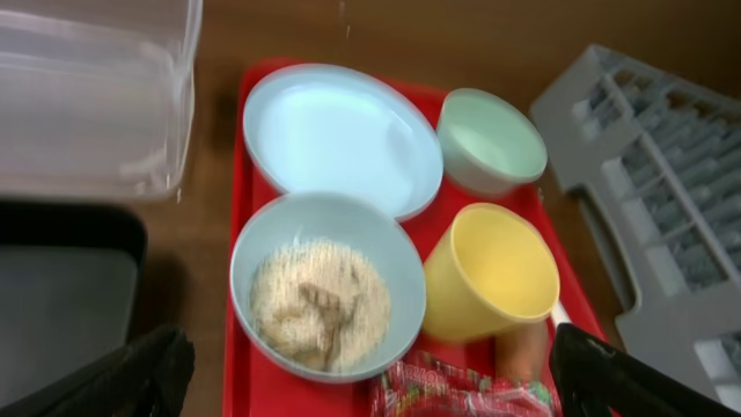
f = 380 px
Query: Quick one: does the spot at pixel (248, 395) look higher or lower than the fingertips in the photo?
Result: lower
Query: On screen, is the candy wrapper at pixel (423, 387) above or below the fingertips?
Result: below
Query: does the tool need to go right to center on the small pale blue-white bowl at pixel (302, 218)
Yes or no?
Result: no
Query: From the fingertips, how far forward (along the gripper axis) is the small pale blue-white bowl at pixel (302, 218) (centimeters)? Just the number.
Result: 16.3
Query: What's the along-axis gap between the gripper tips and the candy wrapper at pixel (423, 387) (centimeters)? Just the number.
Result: 9.8
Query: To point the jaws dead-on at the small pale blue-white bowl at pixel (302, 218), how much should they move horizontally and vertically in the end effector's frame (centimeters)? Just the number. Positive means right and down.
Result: [-4.7, 4.9]
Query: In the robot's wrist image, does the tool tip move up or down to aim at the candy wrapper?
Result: down
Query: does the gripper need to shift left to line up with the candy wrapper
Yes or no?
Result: no
